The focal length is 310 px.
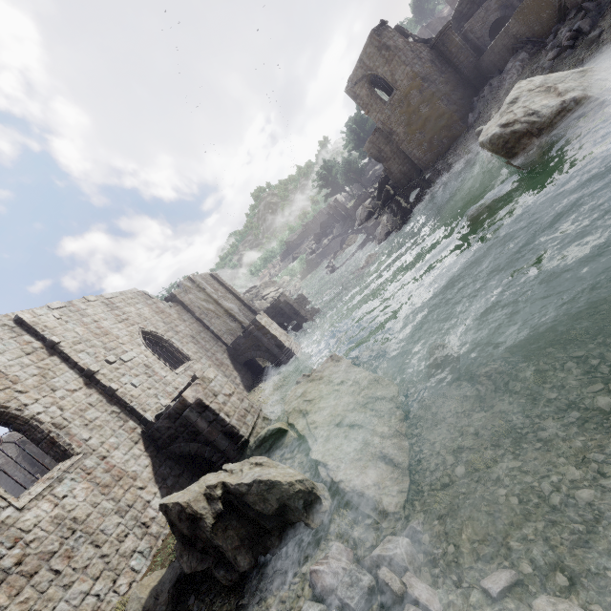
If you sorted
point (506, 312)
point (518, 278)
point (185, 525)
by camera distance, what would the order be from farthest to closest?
point (518, 278) → point (506, 312) → point (185, 525)

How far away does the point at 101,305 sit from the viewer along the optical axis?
1584cm

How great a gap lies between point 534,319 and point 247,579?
8988 millimetres

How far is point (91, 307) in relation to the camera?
15.1 m

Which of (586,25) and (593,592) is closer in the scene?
(593,592)

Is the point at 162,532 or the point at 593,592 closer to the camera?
the point at 593,592

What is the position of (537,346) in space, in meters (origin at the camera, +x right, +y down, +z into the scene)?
(5.25, 0.92, 6.93)

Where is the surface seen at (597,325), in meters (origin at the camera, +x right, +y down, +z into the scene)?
(5.98, 0.40, 6.26)

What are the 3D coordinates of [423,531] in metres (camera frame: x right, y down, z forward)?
(2.01, 3.85, 5.21)

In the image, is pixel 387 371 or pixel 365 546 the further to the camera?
pixel 387 371

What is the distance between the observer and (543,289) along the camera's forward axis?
835 centimetres

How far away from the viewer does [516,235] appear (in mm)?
11945

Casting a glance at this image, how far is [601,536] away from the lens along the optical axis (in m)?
3.73

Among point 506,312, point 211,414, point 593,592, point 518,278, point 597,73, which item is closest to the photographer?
point 593,592

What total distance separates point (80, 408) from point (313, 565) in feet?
32.5

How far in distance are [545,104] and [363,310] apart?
12361 millimetres

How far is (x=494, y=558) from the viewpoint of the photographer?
4.26 metres

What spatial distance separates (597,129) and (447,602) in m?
15.6

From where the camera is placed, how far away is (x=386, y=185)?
3812 centimetres

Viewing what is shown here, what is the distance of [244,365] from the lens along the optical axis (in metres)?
22.0

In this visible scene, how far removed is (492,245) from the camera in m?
12.9

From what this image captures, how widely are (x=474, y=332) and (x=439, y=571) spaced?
627cm

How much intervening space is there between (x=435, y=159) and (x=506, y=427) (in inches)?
1192
